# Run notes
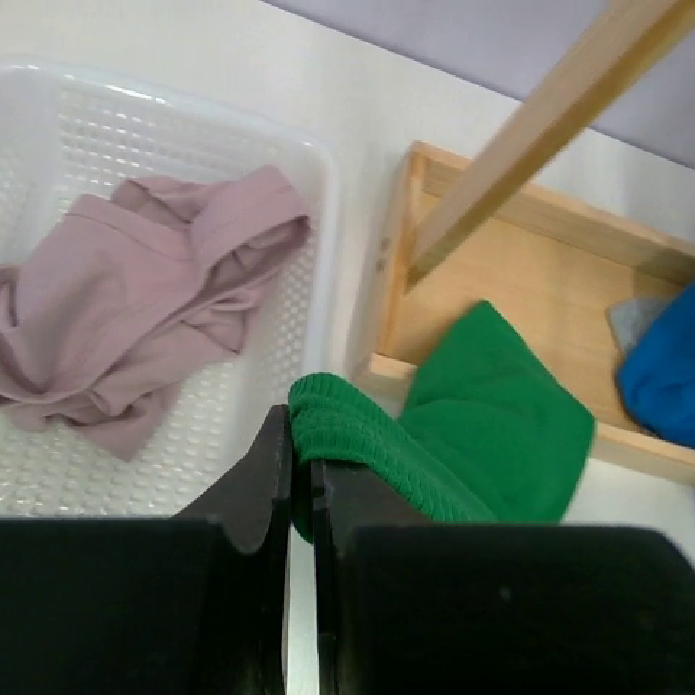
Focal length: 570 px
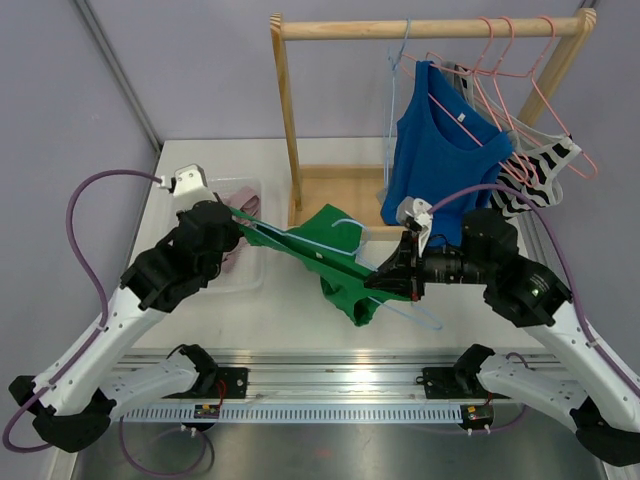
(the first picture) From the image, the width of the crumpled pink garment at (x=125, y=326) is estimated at 14.8 cm.
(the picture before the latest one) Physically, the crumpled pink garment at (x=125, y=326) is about 25.2 cm in length.
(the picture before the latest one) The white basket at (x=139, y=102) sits 40.9 cm from the camera.
